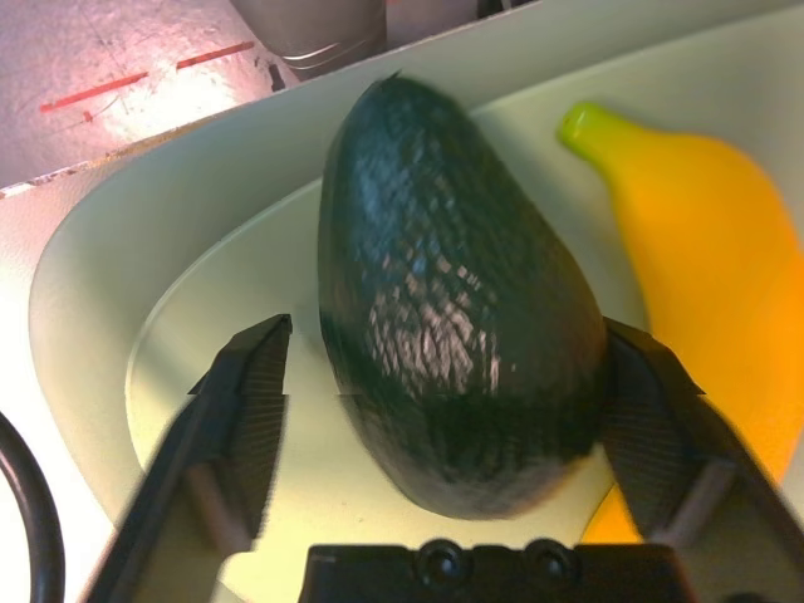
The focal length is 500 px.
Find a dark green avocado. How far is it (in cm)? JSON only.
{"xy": [454, 352], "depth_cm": 9.1}
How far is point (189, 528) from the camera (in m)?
0.077
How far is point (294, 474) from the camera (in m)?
0.161
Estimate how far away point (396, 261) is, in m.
0.094
